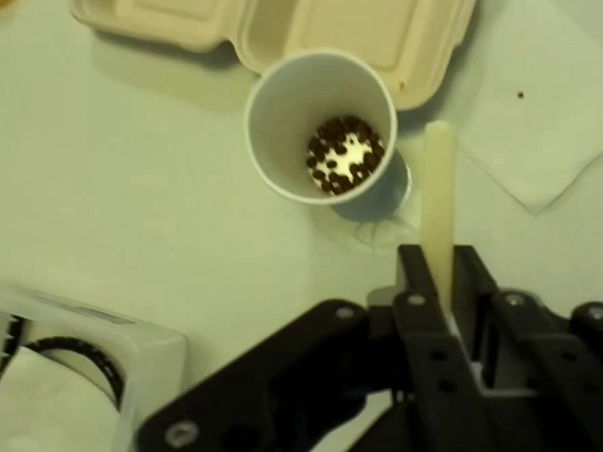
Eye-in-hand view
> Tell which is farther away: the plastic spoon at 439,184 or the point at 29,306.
The point at 29,306.
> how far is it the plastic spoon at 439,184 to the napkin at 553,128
24.9 centimetres.
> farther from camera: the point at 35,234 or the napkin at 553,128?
The point at 35,234.
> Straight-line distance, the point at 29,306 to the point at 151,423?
29.0 centimetres.
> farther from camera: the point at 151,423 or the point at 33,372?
The point at 33,372.
